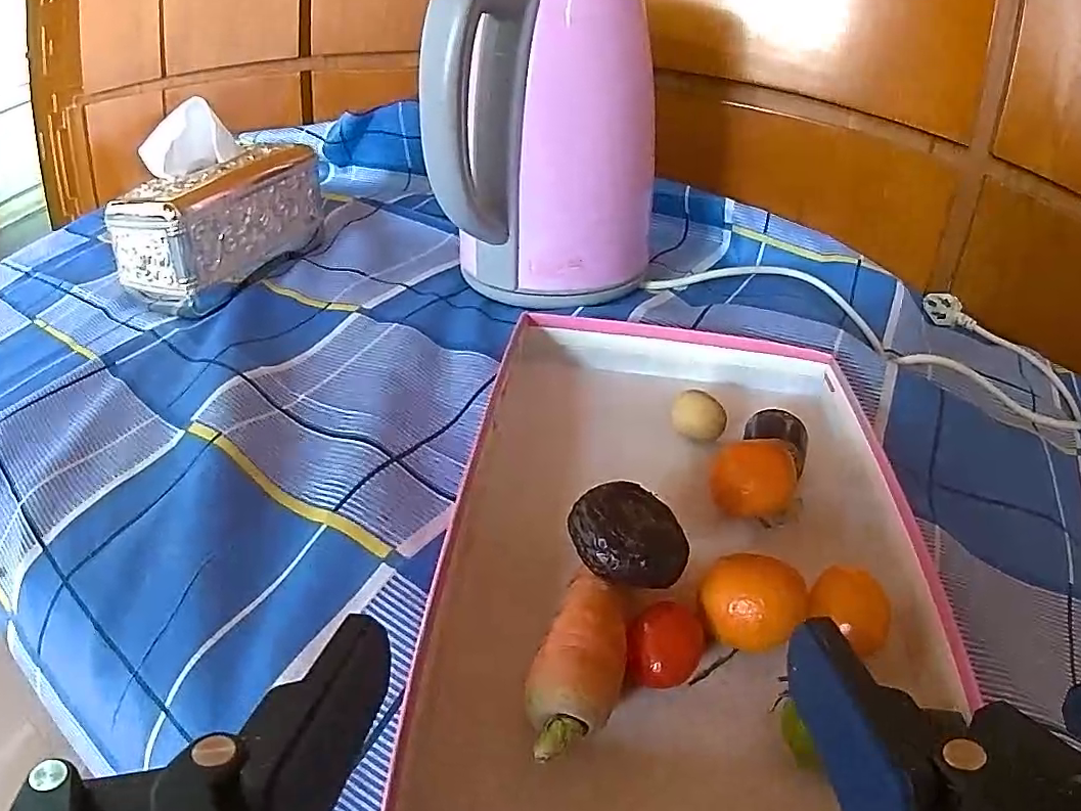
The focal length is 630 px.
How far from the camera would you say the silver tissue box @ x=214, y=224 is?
0.394 meters
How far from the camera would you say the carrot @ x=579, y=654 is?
0.186 meters
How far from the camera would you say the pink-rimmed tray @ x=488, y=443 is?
0.279 meters
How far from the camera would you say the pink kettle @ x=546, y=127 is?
0.352 meters
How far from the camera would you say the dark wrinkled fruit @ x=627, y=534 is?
0.207 meters
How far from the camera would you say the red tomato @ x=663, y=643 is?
0.200 meters
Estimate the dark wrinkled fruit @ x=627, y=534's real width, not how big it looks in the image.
0.044 meters
